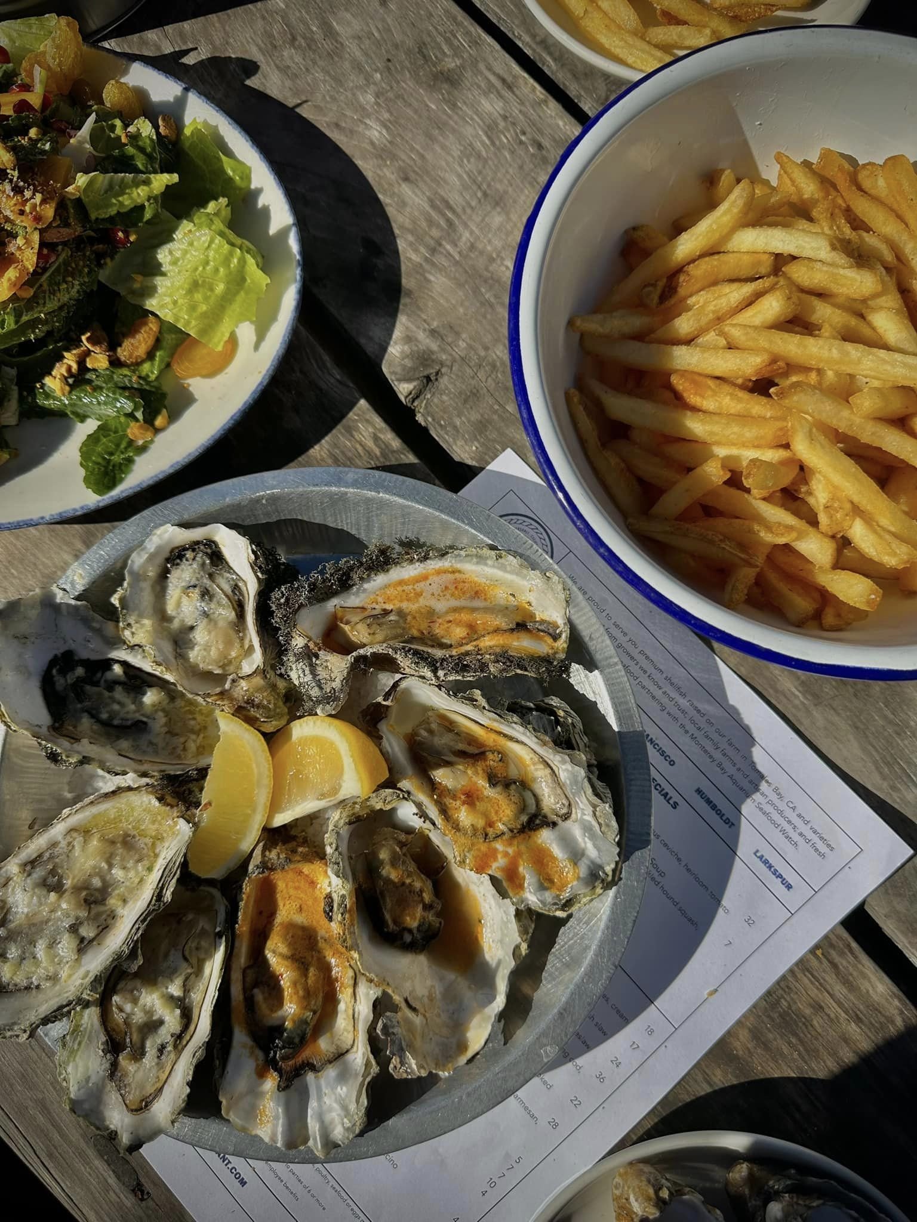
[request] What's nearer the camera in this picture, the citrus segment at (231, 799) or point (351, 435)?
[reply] the citrus segment at (231, 799)
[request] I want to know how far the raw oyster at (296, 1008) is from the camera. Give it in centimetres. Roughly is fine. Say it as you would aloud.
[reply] thirty-six centimetres
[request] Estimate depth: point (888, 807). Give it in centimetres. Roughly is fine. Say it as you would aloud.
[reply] forty centimetres
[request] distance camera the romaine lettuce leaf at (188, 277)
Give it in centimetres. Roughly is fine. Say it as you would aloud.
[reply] thirty-eight centimetres
